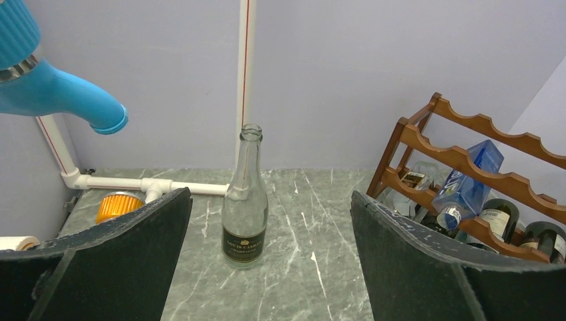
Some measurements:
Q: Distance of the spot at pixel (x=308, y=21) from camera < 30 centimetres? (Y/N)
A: N
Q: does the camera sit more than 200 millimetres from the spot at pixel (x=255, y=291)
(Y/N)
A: Y
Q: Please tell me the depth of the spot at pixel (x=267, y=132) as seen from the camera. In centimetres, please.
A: 74.5 centimetres
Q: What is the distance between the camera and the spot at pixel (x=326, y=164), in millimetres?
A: 839 millimetres
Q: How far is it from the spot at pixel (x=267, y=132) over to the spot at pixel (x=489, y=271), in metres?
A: 0.705 metres
